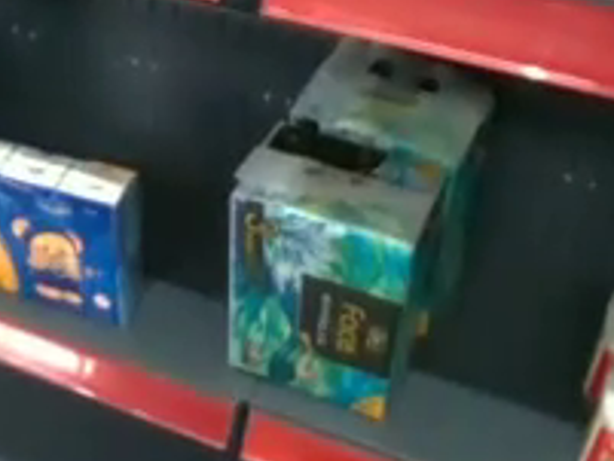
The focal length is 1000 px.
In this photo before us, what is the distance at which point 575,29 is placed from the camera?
1.609 feet

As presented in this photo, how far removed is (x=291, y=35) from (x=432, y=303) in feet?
0.847

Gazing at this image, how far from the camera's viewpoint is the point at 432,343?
855mm

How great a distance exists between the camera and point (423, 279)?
739 millimetres

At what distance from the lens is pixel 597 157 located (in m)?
0.841

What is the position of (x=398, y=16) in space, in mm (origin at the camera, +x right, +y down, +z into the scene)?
(44, -107, 512)

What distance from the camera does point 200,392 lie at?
2.605ft

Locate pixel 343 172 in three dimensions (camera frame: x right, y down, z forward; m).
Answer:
(0.024, -0.040, 0.703)

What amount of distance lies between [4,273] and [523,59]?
1.662 feet

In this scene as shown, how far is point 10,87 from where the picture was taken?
100.7 centimetres

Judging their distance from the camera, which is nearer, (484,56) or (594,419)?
(484,56)

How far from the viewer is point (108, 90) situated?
37.97 inches

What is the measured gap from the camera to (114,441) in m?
1.174

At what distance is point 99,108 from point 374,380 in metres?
0.413

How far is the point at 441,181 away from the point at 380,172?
1.68 inches

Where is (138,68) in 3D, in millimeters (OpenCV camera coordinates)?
(-160, -152, 937)

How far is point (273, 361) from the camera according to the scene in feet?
2.579

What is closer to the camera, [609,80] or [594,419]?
[609,80]

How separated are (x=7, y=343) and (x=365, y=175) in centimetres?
35.0

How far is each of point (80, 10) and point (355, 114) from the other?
1.063ft
